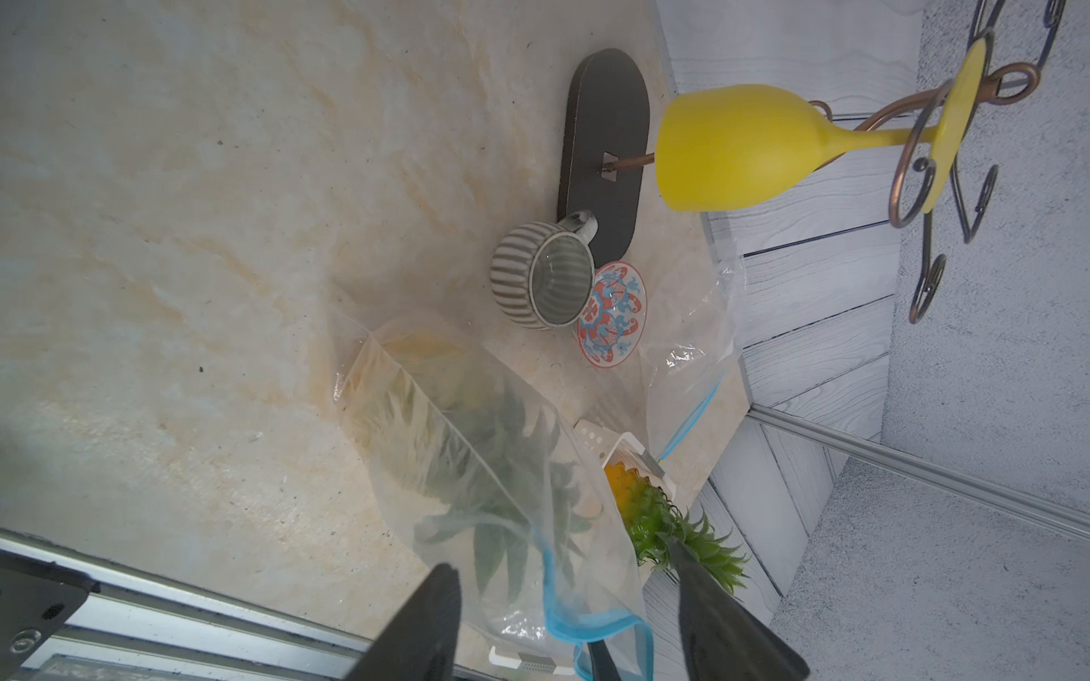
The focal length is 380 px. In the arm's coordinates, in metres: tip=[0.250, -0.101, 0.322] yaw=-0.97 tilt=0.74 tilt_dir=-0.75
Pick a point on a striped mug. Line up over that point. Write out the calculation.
Striped mug: at (558, 249)
Spot straight below the gripper: (311, 333)
Error right in the picture ≈ 0.212 m
Error up in the picture ≈ 0.056 m
Picture right, in the arm's axes = (cos(yaw), sin(yaw)) = (cos(-0.97), sin(-0.97)) = (0.565, -0.825)
Picture up, in the arm's axes = (-sin(yaw), cos(yaw)) = (0.825, 0.565)
Move = error right × picture right + error up × picture up = 0.212 × (0.565, -0.825) + 0.056 × (0.825, 0.565) = (0.166, -0.143) m
New position = tip + move = (0.250, -0.101) + (0.166, -0.143) = (0.416, -0.244) m
Length of the move = √(0.166² + (-0.143)²) = 0.219 m
Lined up before moving (within 0.02 m)? 0.219 ≥ 0.02, so no
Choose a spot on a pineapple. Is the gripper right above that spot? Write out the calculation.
Pineapple: at (653, 518)
Spot straight below the gripper: (311, 333)
Error right in the picture ≈ 0.314 m
Error up in the picture ≈ -0.262 m
Picture right, in the arm's axes = (cos(yaw), sin(yaw)) = (cos(-0.97), sin(-0.97)) = (0.565, -0.825)
Picture up, in the arm's axes = (-sin(yaw), cos(yaw)) = (0.825, 0.565)
Move = error right × picture right + error up × picture up = 0.314 × (0.565, -0.825) + (-0.262) × (0.825, 0.565) = (-0.039, -0.407) m
New position = tip + move = (0.250, -0.101) + (-0.039, -0.407) = (0.211, -0.508) m
Length of the move = √((-0.039)² + (-0.407)²) = 0.409 m
Lined up (within 0.02 m)? 0.409 ≥ 0.02, so no
